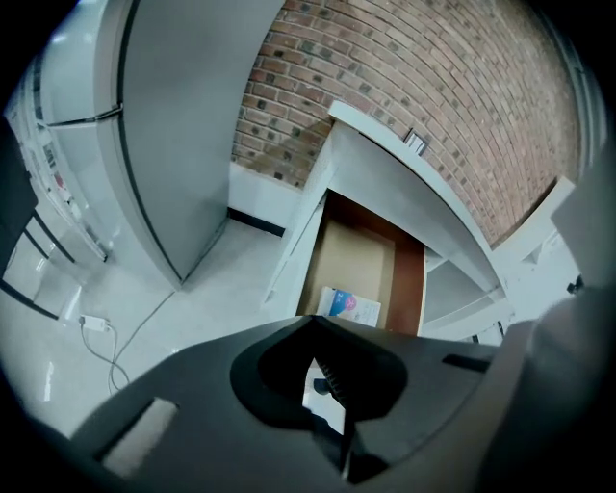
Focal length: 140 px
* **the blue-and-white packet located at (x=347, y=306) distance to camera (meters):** 0.30
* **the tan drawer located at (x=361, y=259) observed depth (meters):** 0.36
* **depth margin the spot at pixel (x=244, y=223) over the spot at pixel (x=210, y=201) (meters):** 0.33
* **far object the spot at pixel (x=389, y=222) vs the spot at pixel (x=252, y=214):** spot at pixel (x=252, y=214)
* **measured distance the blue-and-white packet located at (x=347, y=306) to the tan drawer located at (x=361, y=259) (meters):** 0.13
